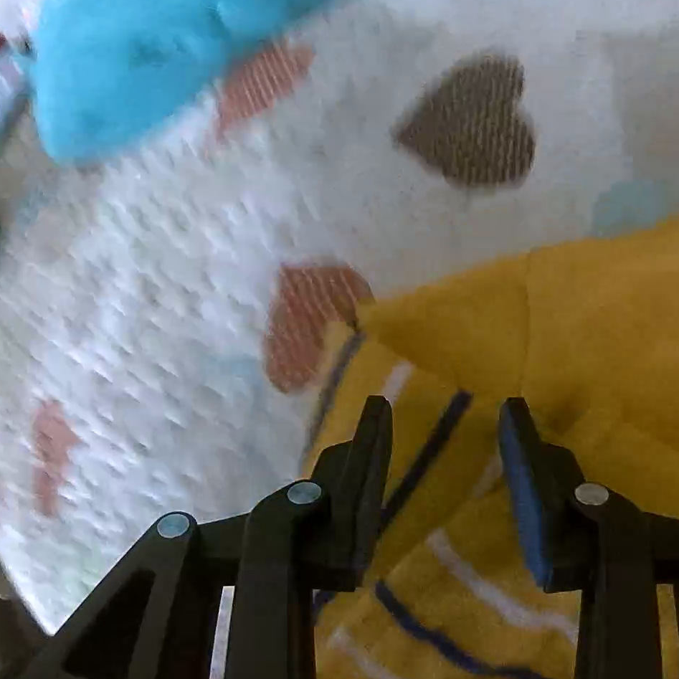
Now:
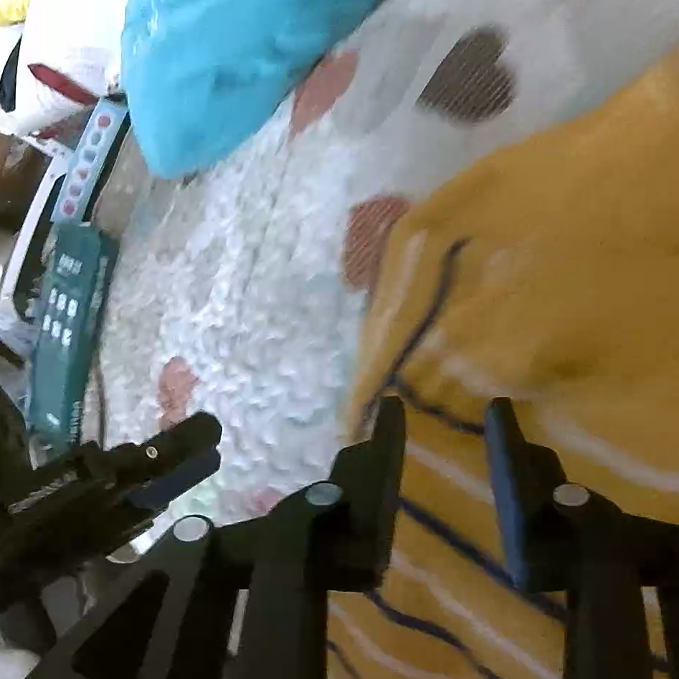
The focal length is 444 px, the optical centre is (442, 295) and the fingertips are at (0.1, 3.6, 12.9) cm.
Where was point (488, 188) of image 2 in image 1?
[490, 299]
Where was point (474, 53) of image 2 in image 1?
[477, 88]
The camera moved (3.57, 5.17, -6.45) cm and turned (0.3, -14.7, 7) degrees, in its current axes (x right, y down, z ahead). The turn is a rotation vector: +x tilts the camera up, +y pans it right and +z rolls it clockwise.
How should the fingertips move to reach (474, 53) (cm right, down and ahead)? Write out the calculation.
Same point in image 1: (477, 88)
Lens distortion: significant, but it mostly cancels in the depth
Without the rotation = (477, 88) rotated by (-0.3, 14.7, -7) degrees = (569, 71)
Parallax in x = 569 - 474 = 95 px
Pixels from centre = 569 - 442 = 127 px
Depth = (focal length × move right - pixels from centre × move ahead) / parallax = (444 × 3.57 - 127 × (-6.45)) / 95 = (1585.08 - (-819.15)) / 95 = 2404.23 / 95 = 25.3 cm
Right of the camera ≈ 2.0 cm
Down from the camera ≈ -15.5 cm
From the fingertips = (right, down, depth) - fingertips = (2.0, -15.5, 25.3) - (0.1, 3.6, 12.9) = (1.9, -19.1, 12.4) cm
Between the fingers? no
